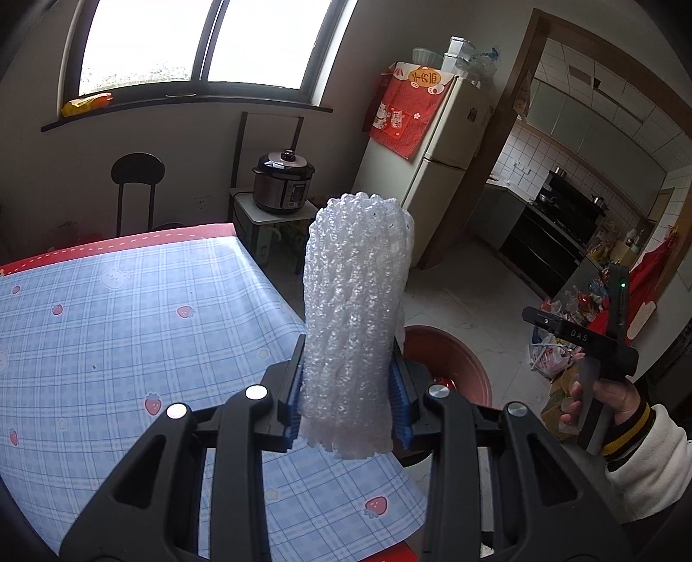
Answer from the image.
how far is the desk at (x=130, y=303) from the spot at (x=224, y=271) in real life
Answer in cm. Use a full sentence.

A straight line from the spot at (x=224, y=271) to the desk at (x=130, y=303) would be 18.4 cm long.

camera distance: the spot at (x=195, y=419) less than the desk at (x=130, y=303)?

Yes

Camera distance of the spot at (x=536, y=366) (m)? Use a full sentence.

The estimated depth of the spot at (x=536, y=366) from the camera is 1.554 m.

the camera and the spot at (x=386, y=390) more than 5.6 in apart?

No

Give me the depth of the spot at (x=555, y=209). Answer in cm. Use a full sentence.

From where the picture was taken, the spot at (x=555, y=209) is about 230.9 cm away.

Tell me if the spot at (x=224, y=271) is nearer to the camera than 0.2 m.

No

